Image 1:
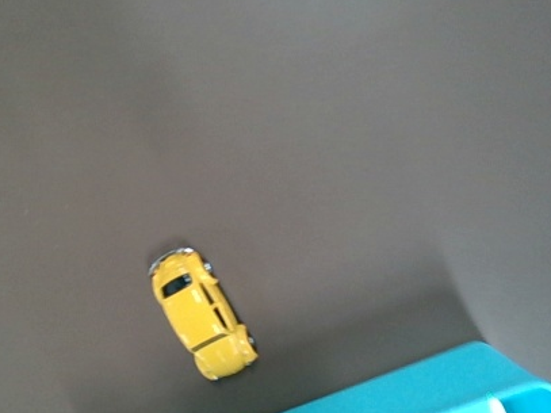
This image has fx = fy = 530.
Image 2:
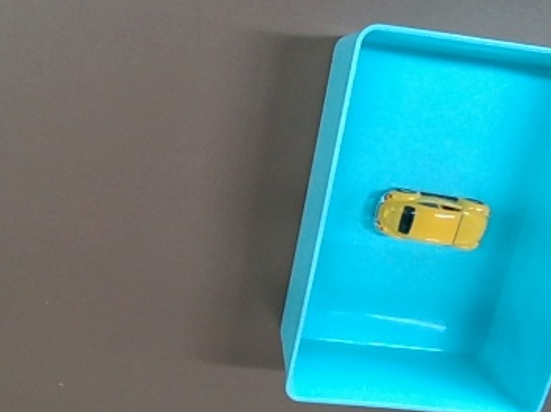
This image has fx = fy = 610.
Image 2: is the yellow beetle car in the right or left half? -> Right.
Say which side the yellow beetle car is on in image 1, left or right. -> Left.
